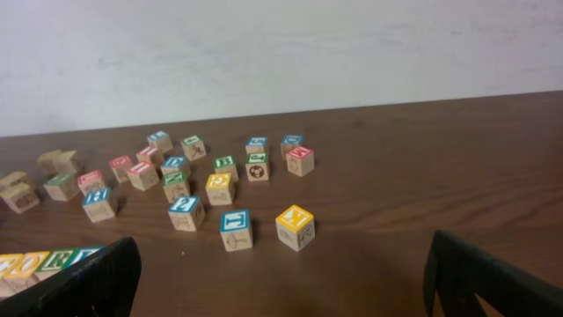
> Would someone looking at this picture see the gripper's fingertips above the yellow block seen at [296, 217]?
No
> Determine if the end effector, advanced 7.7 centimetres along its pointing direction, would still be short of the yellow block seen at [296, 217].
Yes
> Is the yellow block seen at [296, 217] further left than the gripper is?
No
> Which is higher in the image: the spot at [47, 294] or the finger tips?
The finger tips
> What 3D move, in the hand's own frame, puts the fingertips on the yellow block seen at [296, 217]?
1.7 centimetres right, 11.1 centimetres down, 17.6 centimetres forward
